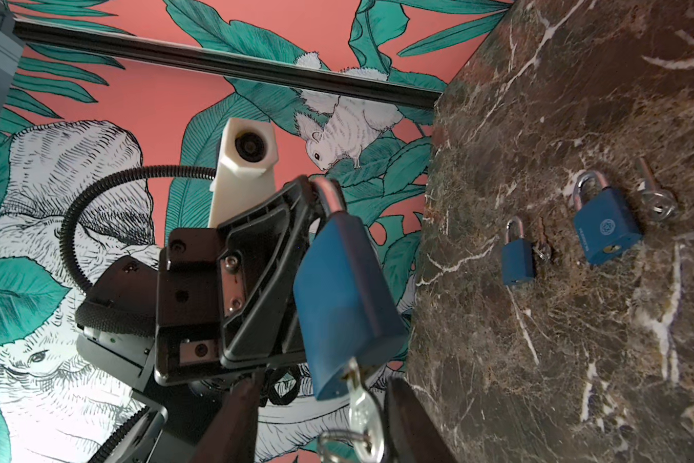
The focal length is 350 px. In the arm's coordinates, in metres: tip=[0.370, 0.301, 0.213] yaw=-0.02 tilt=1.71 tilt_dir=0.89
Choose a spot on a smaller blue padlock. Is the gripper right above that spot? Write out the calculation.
Smaller blue padlock: pixel (519, 261)
Spot straight below the gripper: (357, 408)
Error right in the image ~ 0.085 m
Error up in the image ~ 0.221 m
Image right, in the arm's axes = (cos(yaw), sin(yaw)) = (cos(-0.02), sin(-0.02)) = (1.000, -0.020)
Image up, in the arm's axes = (-sin(yaw), cos(yaw)) = (0.020, 1.000)
Move = error right * image right + error up * image up = 0.085 * (1.000, -0.020) + 0.221 * (0.020, 1.000) = (0.089, 0.219) m
Target = tip + move = (0.370, 0.301) + (0.089, 0.219) = (0.459, 0.520) m
Length of the move = sqrt(0.089**2 + 0.219**2) = 0.236 m
Lined up (within 0.02 m)? 0.236 >= 0.02, so no
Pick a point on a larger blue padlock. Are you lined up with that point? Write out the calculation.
Larger blue padlock: pixel (606, 226)
Spot straight below the gripper: (357, 408)
Error right in the image ~ 0.102 m
Error up in the image ~ 0.121 m
Image right, in the arm's axes = (cos(yaw), sin(yaw)) = (cos(-0.02), sin(-0.02)) = (1.000, -0.020)
Image up, in the arm's axes = (-sin(yaw), cos(yaw)) = (0.020, 1.000)
Move = error right * image right + error up * image up = 0.102 * (1.000, -0.020) + 0.121 * (0.020, 1.000) = (0.104, 0.119) m
Target = tip + move = (0.370, 0.301) + (0.104, 0.119) = (0.474, 0.420) m
Length of the move = sqrt(0.104**2 + 0.119**2) = 0.158 m
Lined up (within 0.02 m)? 0.158 >= 0.02, so no
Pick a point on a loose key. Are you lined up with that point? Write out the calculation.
Loose key: pixel (654, 197)
Spot straight below the gripper: (357, 408)
Error right in the image ~ 0.117 m
Error up in the image ~ 0.096 m
Image right, in the arm's axes = (cos(yaw), sin(yaw)) = (cos(-0.02), sin(-0.02)) = (1.000, -0.020)
Image up, in the arm's axes = (-sin(yaw), cos(yaw)) = (0.020, 1.000)
Move = error right * image right + error up * image up = 0.117 * (1.000, -0.020) + 0.096 * (0.020, 1.000) = (0.119, 0.094) m
Target = tip + move = (0.370, 0.301) + (0.119, 0.094) = (0.489, 0.395) m
Length of the move = sqrt(0.119**2 + 0.094**2) = 0.152 m
Lined up (within 0.02 m)? 0.152 >= 0.02, so no
